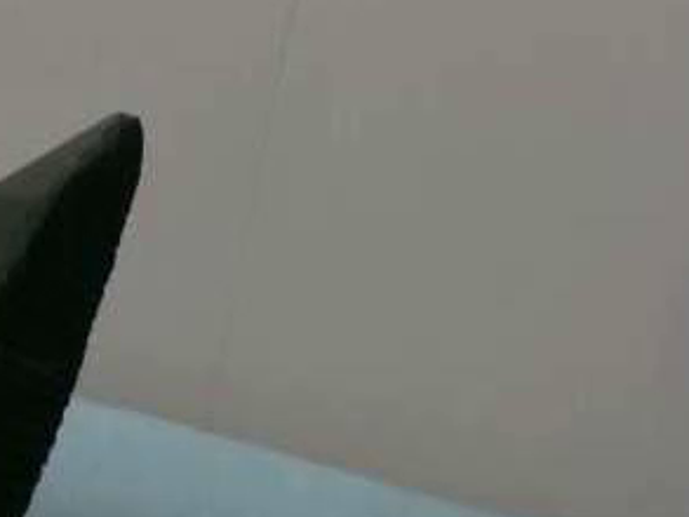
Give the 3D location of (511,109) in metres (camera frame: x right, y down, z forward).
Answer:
(0.142, -0.096, 0.640)

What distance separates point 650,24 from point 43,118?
509 mm

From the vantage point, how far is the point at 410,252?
657 mm

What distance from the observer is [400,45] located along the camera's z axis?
0.618 meters

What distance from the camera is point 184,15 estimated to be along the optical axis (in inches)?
23.66

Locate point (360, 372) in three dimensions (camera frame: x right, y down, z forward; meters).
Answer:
(0.015, 0.072, 0.670)

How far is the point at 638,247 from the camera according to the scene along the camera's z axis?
2.212ft

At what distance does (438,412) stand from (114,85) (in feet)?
1.127

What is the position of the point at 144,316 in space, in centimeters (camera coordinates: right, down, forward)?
(-16.6, 3.4, 64.8)

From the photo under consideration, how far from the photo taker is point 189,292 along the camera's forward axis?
649 mm

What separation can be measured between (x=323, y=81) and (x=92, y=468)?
0.920 feet

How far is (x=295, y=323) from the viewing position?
660 mm

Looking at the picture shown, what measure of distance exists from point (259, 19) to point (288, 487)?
0.271 meters

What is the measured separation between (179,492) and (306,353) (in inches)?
6.31

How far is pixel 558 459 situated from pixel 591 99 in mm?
245

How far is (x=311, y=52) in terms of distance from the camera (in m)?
0.620

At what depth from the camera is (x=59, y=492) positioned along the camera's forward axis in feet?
1.758

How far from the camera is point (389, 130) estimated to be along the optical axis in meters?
0.637
